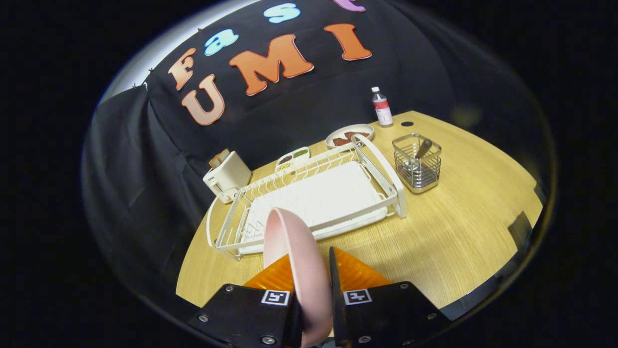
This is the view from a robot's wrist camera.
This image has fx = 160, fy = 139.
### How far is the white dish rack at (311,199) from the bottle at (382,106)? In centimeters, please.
47.5 cm

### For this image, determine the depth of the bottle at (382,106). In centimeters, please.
52.4 cm

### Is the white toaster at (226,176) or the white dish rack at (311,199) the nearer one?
the white dish rack

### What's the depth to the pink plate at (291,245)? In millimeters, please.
101 mm

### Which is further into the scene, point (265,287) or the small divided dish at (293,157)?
the small divided dish at (293,157)

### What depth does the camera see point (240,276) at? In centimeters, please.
28.0 cm

